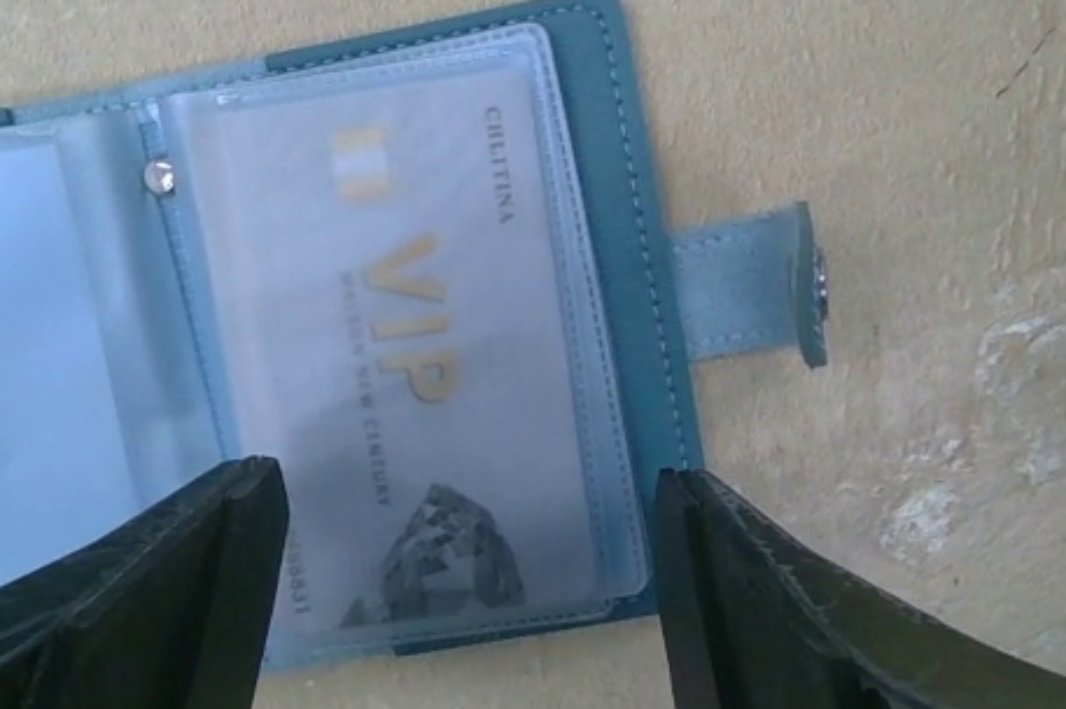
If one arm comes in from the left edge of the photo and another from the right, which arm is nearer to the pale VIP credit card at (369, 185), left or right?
left
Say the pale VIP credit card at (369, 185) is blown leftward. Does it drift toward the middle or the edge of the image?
the edge
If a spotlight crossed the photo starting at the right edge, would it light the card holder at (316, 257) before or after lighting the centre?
after
